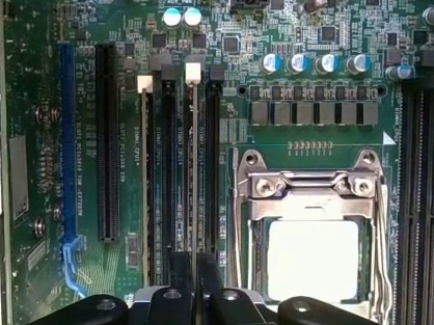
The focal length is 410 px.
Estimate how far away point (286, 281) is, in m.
0.191
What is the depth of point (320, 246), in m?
0.190
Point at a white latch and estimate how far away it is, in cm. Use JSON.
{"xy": [191, 73], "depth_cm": 17.3}
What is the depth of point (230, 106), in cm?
19.2
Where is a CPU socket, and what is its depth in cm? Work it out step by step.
Location: (314, 249)
Endpoints: (232, 237), (386, 236)
Apparent size = sqrt((386 - 232)^2 + (237 - 236)^2) = 154 px
True size ≈ 7.3 cm
Distance from the camera = focal length * true size / apparent size = 410 * 7.3 / 154 = 19.4 cm
